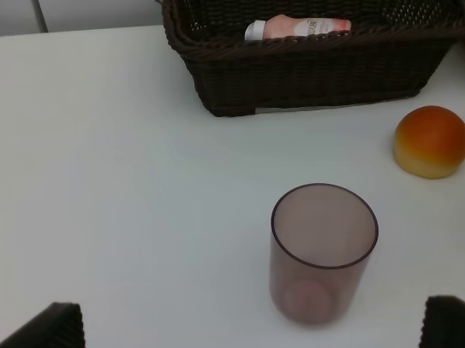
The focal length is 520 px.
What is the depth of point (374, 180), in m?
0.483
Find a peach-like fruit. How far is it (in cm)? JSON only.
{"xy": [430, 141], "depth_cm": 45.8}
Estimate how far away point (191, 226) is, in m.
0.450
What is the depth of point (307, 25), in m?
0.577
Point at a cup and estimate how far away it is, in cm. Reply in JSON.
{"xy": [324, 250], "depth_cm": 39.4}
